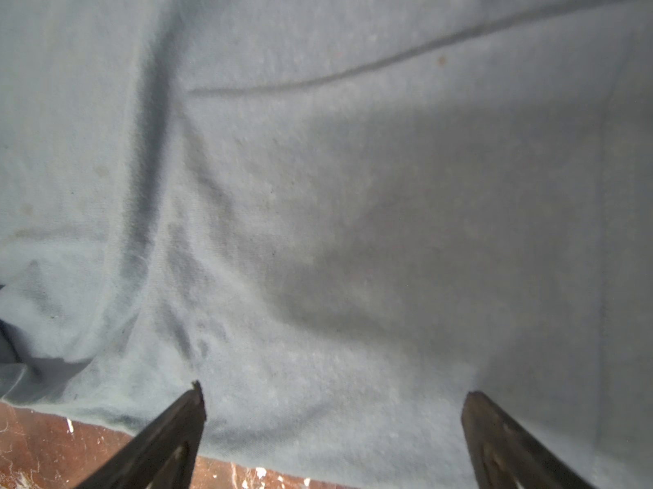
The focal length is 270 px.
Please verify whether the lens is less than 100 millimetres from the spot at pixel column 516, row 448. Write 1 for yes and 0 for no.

1

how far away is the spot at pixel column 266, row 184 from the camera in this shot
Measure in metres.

0.118 metres

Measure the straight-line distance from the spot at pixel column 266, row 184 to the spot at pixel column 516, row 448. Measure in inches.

4.5 inches

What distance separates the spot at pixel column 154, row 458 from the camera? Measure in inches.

2.7 inches

